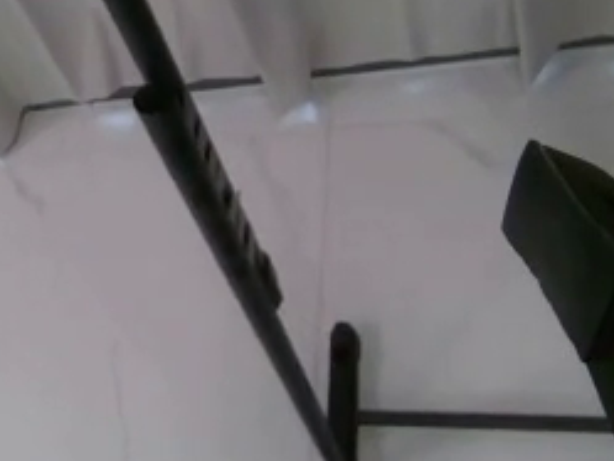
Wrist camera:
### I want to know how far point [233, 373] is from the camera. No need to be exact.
It's 1.16 m away.

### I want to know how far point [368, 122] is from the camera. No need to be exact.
It's 1.36 m away.

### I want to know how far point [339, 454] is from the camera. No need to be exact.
It's 0.97 m away.

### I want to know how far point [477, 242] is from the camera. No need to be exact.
It's 1.22 m away.

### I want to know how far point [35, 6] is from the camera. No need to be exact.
It's 1.31 m away.

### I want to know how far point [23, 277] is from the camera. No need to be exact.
It's 1.31 m away.

